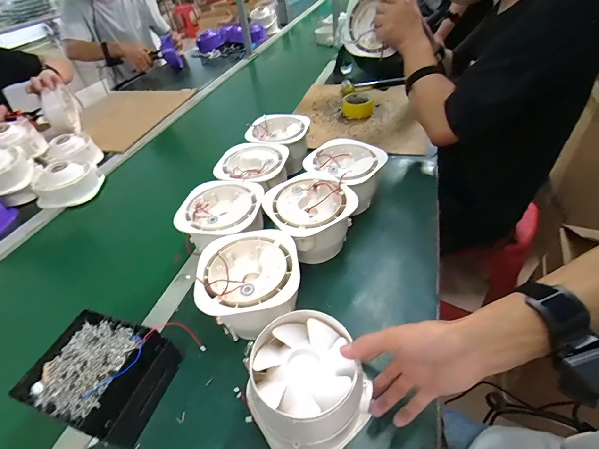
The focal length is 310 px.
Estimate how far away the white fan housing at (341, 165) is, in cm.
62.5
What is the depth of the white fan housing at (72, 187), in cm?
76.3
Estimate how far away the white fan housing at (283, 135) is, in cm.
74.5
